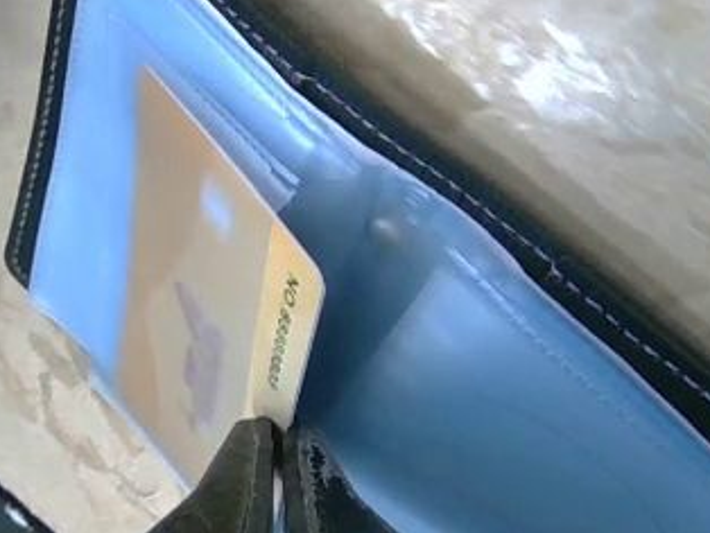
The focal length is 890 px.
Please identify which of pixel (23, 531) and pixel (365, 287) is nearest the camera. Pixel (365, 287)
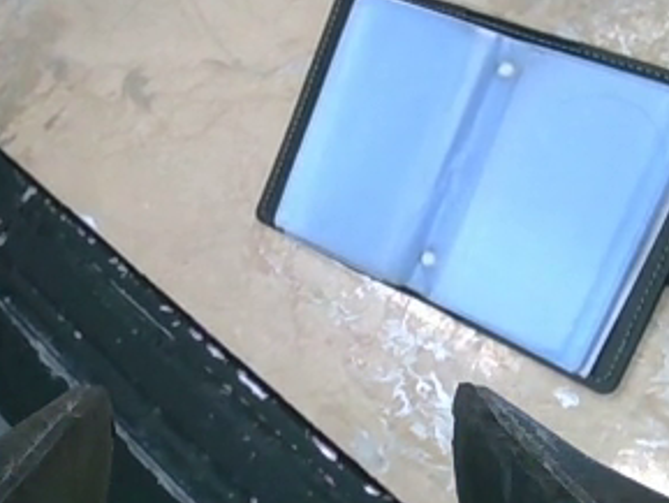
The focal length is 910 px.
Please identify which of pixel (605, 439) and pixel (68, 355) is nearest the camera. Pixel (605, 439)
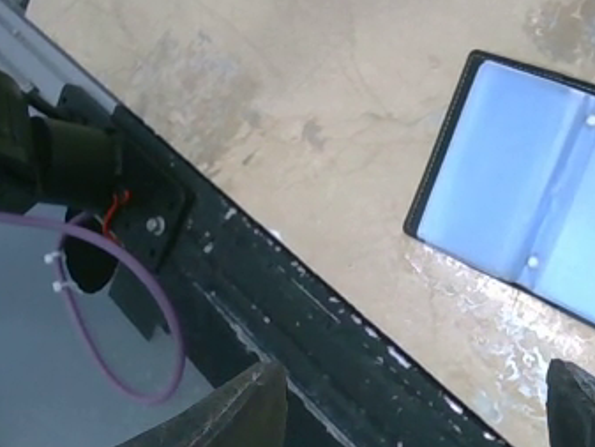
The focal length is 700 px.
Please identify which of pixel (421, 393) and pixel (67, 384) is nearest the camera. Pixel (421, 393)
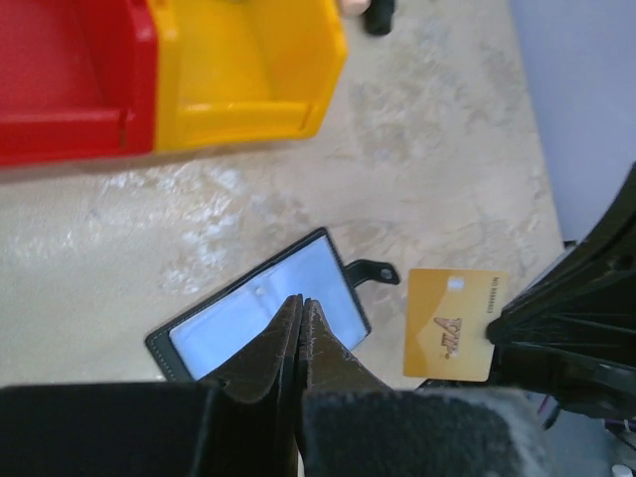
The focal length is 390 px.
Please identify which of pixel (433, 199) and pixel (111, 368) is nearest the camera. Pixel (111, 368)
